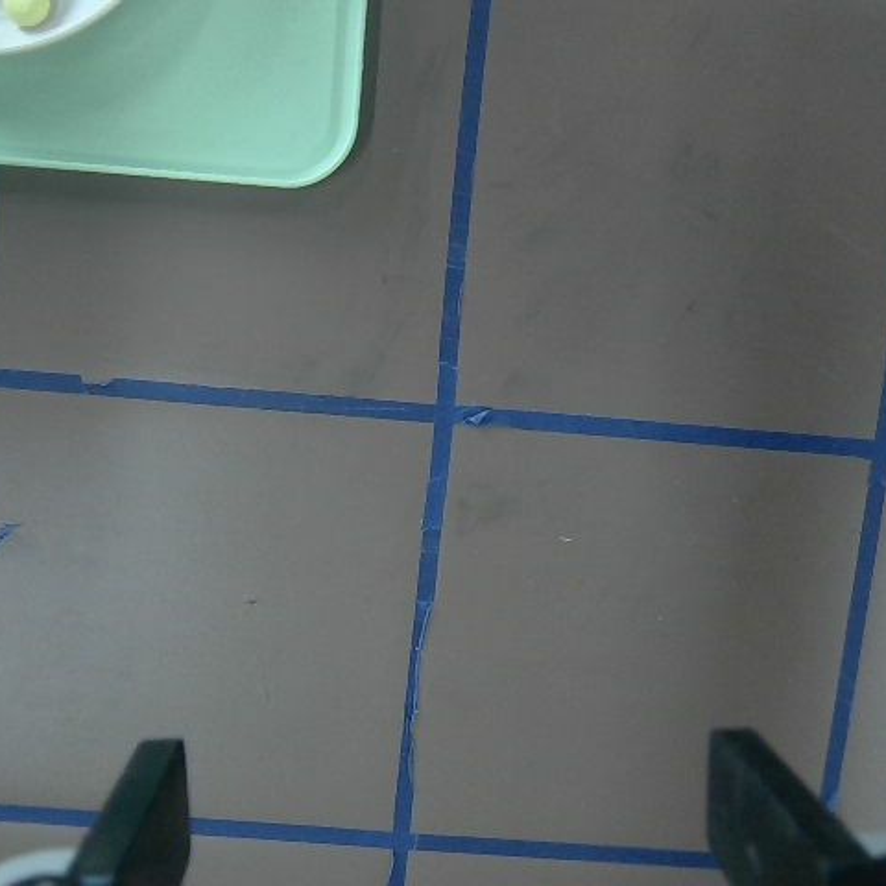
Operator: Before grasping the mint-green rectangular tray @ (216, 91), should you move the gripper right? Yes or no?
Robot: no
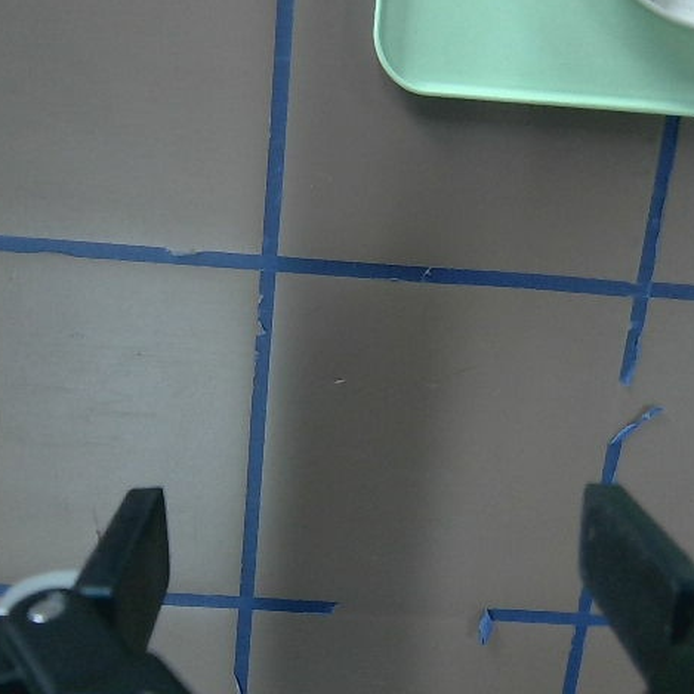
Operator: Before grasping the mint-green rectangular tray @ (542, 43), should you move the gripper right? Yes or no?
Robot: yes
